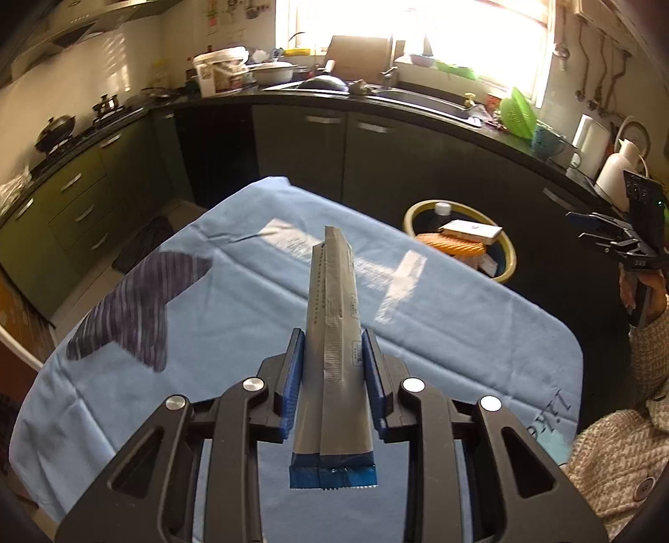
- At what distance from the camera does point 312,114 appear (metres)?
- Close to 0.747 m.
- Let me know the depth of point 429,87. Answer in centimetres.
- Estimated at 91.2 cm.
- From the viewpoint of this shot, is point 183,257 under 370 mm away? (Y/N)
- Y
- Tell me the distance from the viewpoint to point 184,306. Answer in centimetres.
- Point 184,306 sits about 24.8 cm away.
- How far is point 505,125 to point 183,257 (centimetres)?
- 102.1 cm or so.
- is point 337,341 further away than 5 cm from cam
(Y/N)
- Y
